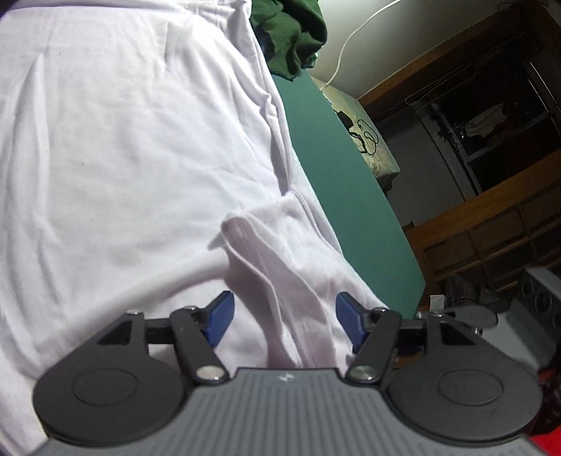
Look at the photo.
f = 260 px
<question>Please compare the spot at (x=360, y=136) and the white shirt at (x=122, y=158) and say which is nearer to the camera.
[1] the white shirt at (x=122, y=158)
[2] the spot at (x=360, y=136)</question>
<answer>[1] the white shirt at (x=122, y=158)</answer>
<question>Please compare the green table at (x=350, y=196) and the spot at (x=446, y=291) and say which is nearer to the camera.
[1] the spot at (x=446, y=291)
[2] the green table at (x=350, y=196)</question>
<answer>[2] the green table at (x=350, y=196)</answer>
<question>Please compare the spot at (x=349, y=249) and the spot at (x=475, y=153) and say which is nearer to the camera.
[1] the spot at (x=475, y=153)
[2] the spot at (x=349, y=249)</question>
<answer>[2] the spot at (x=349, y=249)</answer>
